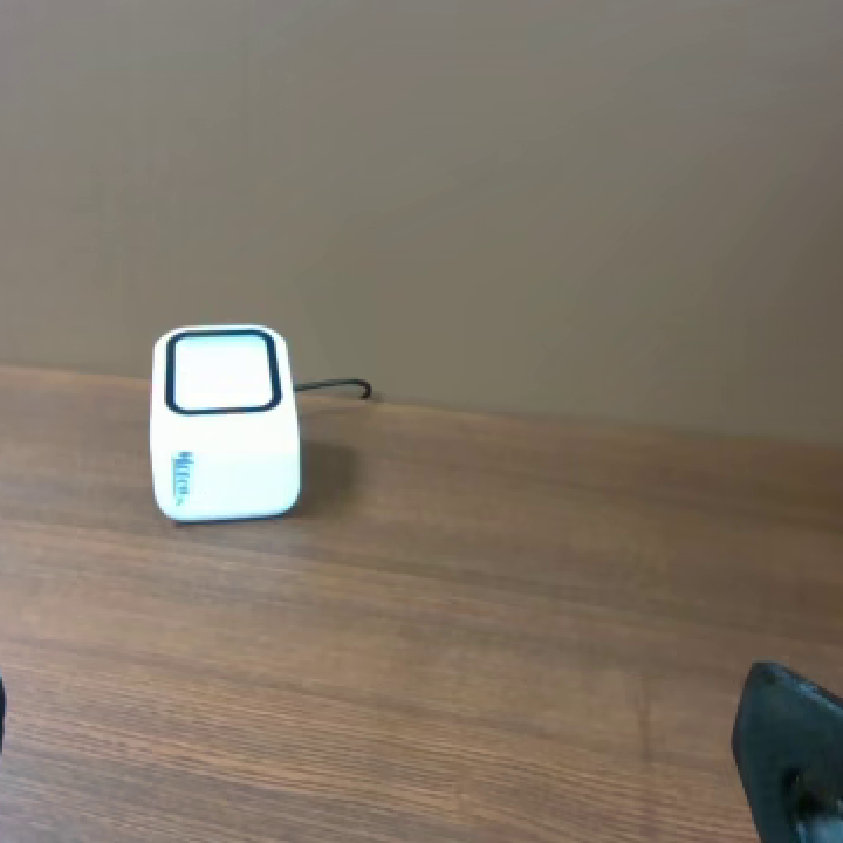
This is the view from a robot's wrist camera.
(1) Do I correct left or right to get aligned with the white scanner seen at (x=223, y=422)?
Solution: left
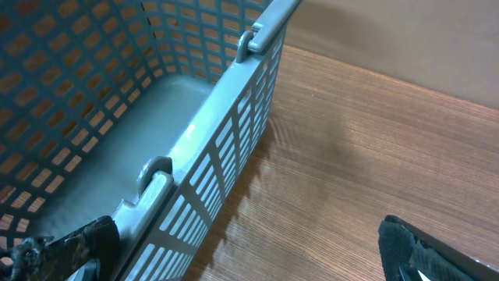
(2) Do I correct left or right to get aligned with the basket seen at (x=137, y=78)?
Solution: left
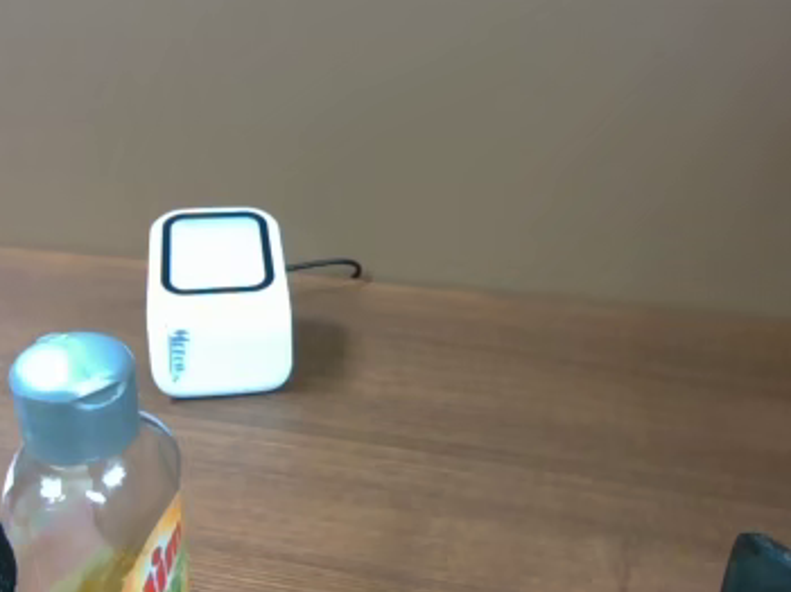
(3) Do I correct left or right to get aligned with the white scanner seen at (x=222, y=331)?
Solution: left
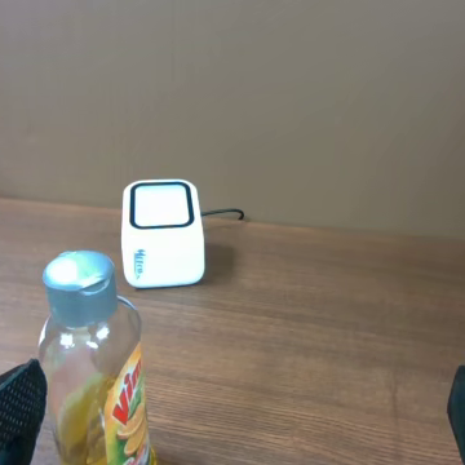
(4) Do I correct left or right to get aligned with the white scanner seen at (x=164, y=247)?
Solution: left
